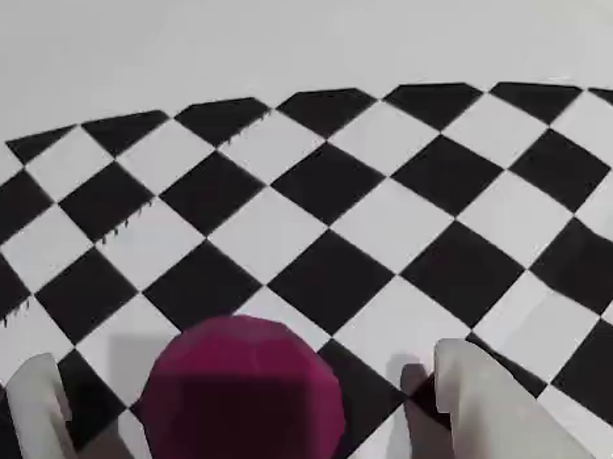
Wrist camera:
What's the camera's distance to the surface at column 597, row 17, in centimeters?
20.5 centimeters, roughly.

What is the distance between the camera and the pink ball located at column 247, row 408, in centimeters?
10.6 centimeters, roughly.

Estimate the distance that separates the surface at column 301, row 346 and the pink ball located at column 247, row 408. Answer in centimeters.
Estimated: 1.4 centimeters.

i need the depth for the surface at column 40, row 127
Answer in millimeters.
Depth: 197 millimeters.

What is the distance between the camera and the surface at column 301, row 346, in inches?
That's 4.5 inches.

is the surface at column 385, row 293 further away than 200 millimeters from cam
No

